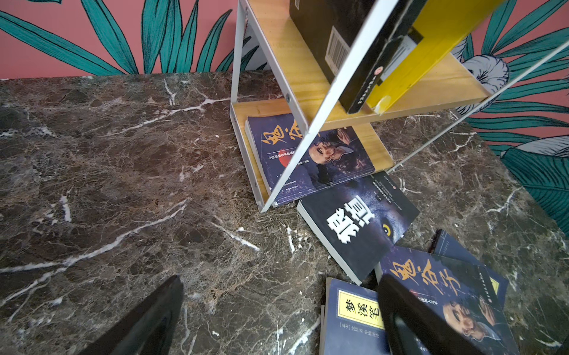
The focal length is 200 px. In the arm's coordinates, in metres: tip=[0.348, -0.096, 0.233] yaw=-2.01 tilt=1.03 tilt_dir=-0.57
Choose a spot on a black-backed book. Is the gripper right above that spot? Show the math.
Black-backed book: pixel (329, 21)
Where the gripper would land: (242, 297)
Offset right in the image ~ 0.037 m
Offset up in the image ~ 0.178 m
Image right, in the arm's axes = (cos(yaw), sin(yaw)) = (cos(-2.01), sin(-2.01)) = (-0.425, -0.905)
Image up, in the arm's axes = (-sin(yaw), cos(yaw)) = (0.905, -0.425)
Move = offset right * image right + offset up * image up = 0.037 * (-0.425, -0.905) + 0.178 * (0.905, -0.425) = (0.145, -0.109) m
Goal = tip + move = (0.348, -0.096) + (0.145, -0.109) = (0.493, -0.205) m
Length of the move = sqrt(0.145**2 + (-0.109)**2) = 0.181 m
Lined up (within 0.02 m)? 0.181 >= 0.02, so no
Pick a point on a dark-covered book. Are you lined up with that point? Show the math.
Dark-covered book: pixel (358, 215)
Where the gripper would land: (242, 297)
Offset right in the image ~ 0.196 m
Offset up in the image ~ 0.119 m
Image right, in the arm's axes = (cos(yaw), sin(yaw)) = (cos(-2.01), sin(-2.01)) = (-0.425, -0.905)
Image up, in the arm's axes = (-sin(yaw), cos(yaw)) = (0.905, -0.425)
Move = offset right * image right + offset up * image up = 0.196 * (-0.425, -0.905) + 0.119 * (0.905, -0.425) = (0.024, -0.228) m
Goal = tip + move = (0.348, -0.096) + (0.024, -0.228) = (0.372, -0.324) m
Length of the move = sqrt(0.024**2 + (-0.228)**2) = 0.229 m
Lined up (within 0.02 m)? 0.229 >= 0.02, so no
